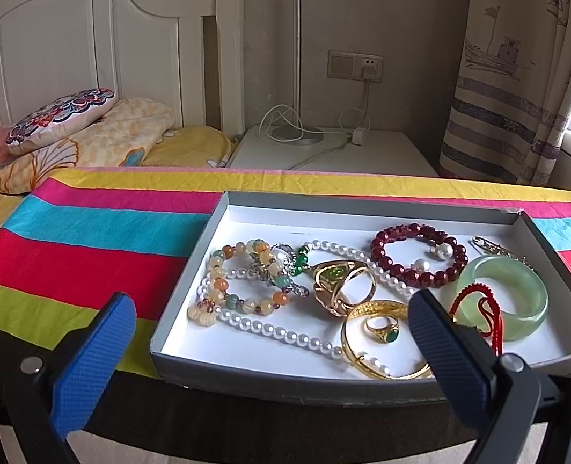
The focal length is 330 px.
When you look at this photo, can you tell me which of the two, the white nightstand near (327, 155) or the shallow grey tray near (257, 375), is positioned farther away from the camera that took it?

the white nightstand

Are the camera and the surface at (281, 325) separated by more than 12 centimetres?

yes

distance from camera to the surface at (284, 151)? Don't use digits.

eighty-four centimetres

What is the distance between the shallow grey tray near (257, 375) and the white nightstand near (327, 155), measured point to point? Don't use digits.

seventy-three centimetres

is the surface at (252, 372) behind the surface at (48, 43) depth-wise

no

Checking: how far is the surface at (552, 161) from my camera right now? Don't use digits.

forty-seven centimetres

